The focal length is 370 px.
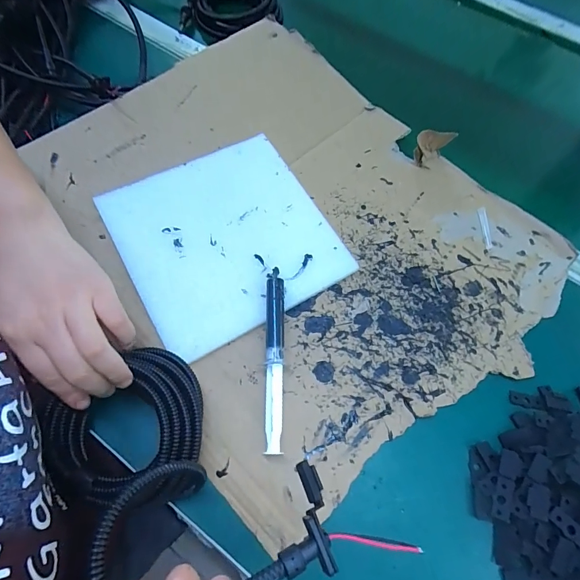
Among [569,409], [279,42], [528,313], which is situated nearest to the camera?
[569,409]

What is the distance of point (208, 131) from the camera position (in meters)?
0.442

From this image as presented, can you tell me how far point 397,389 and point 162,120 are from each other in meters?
0.394

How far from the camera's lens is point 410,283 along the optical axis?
382 millimetres

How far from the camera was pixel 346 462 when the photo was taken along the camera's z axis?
12.08 inches

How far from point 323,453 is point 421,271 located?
0.674 ft

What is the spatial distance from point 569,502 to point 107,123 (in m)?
0.571

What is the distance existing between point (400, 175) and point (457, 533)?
36.1 centimetres

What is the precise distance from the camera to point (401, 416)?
0.326m

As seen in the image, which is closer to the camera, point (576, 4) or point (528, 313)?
point (528, 313)

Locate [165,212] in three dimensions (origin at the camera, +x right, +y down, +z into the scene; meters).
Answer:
(-0.128, -0.080, 0.382)

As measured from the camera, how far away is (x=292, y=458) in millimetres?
304

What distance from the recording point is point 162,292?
35.9 centimetres

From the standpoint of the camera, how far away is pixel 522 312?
1.229ft

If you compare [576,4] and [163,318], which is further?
[576,4]

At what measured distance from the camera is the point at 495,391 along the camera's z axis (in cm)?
34.0

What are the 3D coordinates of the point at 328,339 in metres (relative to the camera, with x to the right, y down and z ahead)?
(0.036, 0.047, 0.353)

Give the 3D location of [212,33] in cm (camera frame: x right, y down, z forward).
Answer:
(-13.8, -45.6, 65.9)

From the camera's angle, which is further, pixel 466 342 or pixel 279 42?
pixel 279 42

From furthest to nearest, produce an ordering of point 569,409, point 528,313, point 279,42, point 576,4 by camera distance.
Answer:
point 576,4, point 279,42, point 528,313, point 569,409

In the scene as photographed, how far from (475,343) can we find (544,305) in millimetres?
92

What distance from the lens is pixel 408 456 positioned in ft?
1.030

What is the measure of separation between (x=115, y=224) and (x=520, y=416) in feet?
1.397
